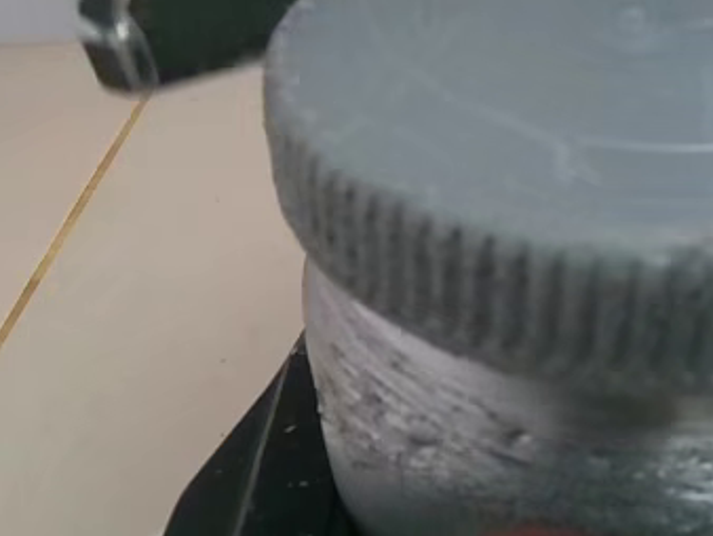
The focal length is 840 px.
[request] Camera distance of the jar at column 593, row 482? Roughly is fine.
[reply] About 5 cm
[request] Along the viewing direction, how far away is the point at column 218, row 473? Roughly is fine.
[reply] About 7 cm
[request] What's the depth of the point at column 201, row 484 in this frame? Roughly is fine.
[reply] About 7 cm
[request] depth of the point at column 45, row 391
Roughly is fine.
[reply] About 35 cm
